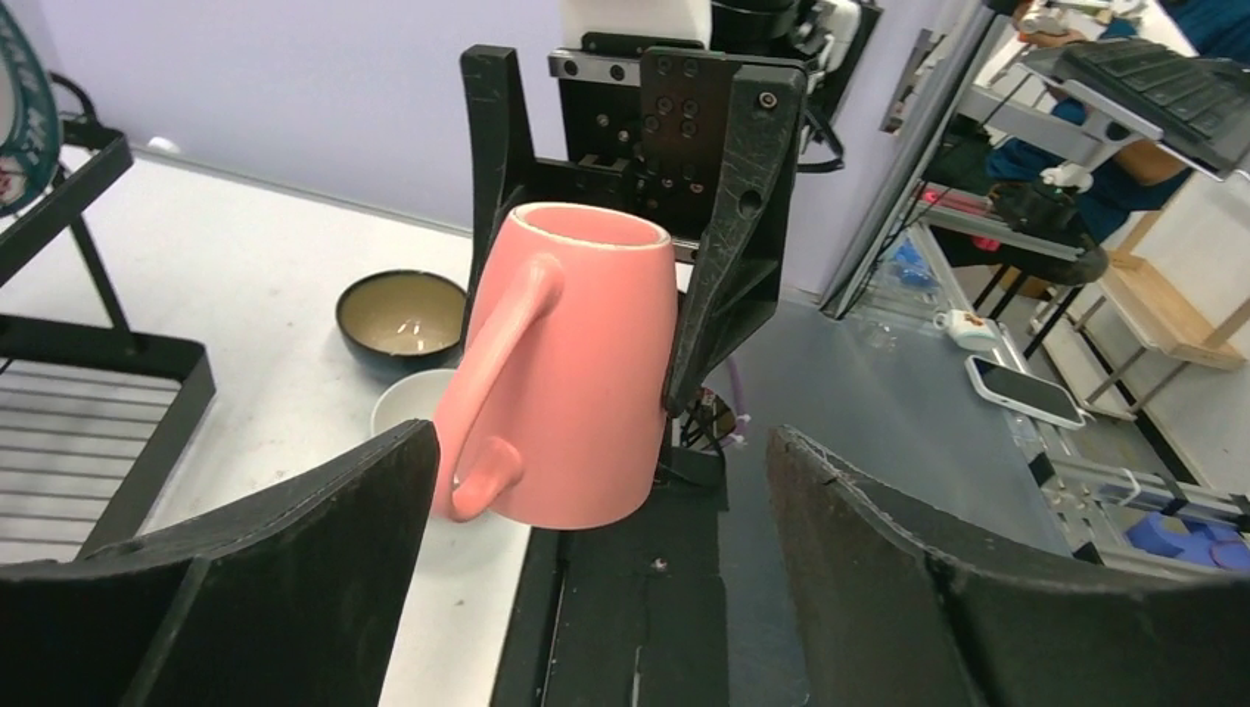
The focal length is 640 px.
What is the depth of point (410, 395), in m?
0.529
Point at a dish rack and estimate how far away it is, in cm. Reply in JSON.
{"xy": [106, 386], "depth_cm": 53.3}
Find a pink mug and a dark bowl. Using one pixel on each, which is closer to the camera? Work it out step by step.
Pink mug: pixel (549, 416), depth: about 21.2 cm
Dark bowl: pixel (401, 308), depth: about 62.7 cm
Compare the depths: 21.2 < 62.7
Closer: pink mug
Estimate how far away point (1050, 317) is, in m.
2.410
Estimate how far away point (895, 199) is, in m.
0.769
